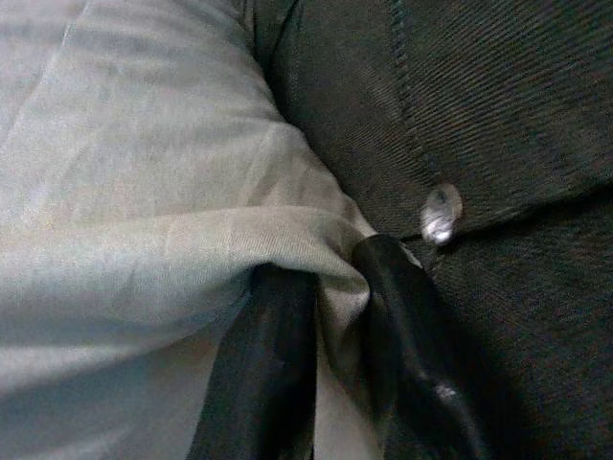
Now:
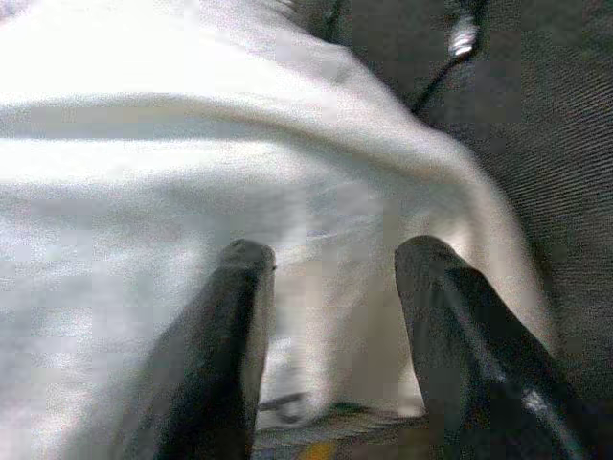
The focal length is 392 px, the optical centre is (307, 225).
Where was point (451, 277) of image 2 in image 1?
on the gripper
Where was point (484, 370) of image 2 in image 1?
on the gripper
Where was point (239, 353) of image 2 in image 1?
on the gripper
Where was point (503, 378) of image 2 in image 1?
on the gripper
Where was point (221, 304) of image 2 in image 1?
on the gripper
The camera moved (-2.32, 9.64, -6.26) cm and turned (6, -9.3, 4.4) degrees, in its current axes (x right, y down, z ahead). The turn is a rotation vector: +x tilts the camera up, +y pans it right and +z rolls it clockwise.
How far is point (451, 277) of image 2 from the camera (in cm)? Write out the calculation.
In image 1: it moves with the camera, so can't triangulate
Depth ≈ 7.4 cm
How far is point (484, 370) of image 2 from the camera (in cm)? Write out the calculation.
In image 1: it moves with the camera, so can't triangulate
Depth ≈ 6.0 cm
